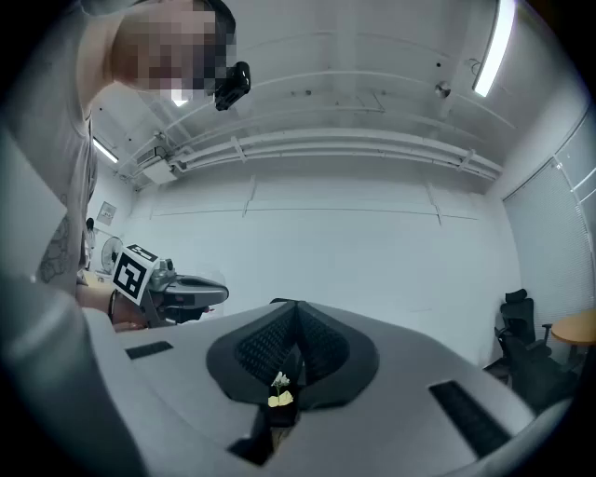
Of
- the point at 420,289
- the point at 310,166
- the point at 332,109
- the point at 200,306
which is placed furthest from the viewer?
the point at 310,166

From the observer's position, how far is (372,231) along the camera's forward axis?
4.265ft

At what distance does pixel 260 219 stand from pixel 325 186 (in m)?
0.83

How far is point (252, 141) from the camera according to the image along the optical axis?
1246 millimetres

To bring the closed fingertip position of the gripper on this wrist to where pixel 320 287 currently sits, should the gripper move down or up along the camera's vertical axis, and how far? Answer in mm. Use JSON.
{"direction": "down", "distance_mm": 412}

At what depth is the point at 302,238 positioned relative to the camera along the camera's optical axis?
4.559 ft

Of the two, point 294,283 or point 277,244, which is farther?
point 277,244

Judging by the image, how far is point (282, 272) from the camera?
1.31m

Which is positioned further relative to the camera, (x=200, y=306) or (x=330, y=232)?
(x=330, y=232)

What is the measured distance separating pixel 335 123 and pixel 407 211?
4.498 feet

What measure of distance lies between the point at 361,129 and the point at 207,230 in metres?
2.06

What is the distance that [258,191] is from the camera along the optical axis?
5.499ft

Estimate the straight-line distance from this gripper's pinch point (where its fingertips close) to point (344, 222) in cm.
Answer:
136.2

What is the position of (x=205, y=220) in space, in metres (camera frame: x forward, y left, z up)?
(1.674, 1.261, 0.208)

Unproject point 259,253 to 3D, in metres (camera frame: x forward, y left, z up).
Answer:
(1.403, 0.411, -0.185)

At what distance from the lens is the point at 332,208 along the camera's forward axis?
144.4cm

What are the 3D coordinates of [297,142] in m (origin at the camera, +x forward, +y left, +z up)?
(1.300, 0.019, 0.973)

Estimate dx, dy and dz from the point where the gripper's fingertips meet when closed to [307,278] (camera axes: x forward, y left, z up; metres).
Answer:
(1.152, -0.084, -0.336)

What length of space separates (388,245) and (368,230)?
0.25 metres

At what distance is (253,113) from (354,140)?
1.25 m

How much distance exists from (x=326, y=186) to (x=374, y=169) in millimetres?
690

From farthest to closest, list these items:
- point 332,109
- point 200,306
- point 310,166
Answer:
point 310,166, point 332,109, point 200,306

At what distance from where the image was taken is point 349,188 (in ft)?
4.90

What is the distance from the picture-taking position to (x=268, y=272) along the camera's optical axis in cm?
132.9

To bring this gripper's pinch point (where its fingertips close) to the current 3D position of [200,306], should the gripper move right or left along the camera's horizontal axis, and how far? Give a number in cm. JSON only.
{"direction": "left", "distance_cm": 16.4}

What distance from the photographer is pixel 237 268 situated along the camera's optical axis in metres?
1.39
